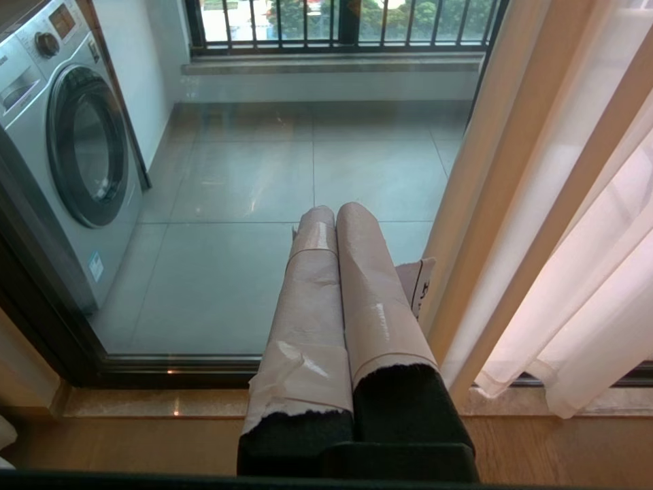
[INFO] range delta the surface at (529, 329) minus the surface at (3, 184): 278 millimeters
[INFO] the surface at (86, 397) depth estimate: 1149 millimeters
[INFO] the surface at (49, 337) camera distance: 973 millimeters
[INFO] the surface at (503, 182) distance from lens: 487 millimeters
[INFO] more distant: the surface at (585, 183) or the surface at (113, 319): the surface at (113, 319)
